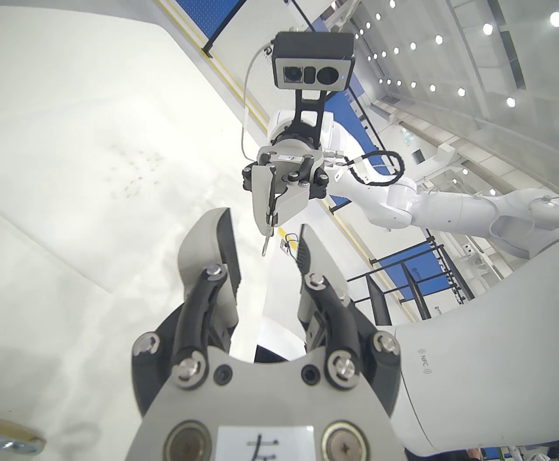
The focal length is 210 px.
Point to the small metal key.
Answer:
[267,238]

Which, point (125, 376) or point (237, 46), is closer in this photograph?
point (125, 376)

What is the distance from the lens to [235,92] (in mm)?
2756

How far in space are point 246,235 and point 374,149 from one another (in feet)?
10.276

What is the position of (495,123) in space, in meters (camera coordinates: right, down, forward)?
(4.960, -2.409, 4.196)

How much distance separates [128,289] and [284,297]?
1733mm

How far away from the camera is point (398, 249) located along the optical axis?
14.316 feet

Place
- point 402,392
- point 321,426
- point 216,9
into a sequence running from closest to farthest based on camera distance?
point 321,426 < point 402,392 < point 216,9

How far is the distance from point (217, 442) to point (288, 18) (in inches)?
128.25

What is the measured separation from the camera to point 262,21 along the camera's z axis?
2.253 m

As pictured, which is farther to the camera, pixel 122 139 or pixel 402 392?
pixel 402 392

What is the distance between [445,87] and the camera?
5.026 m

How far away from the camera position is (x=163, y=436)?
0.051 metres

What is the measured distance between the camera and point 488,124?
14.558ft

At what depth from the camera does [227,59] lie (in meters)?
2.565

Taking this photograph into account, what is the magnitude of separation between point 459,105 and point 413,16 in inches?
97.05

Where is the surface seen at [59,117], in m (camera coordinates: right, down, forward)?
(-0.258, -0.138, 0.231)

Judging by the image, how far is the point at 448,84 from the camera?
16.070 feet
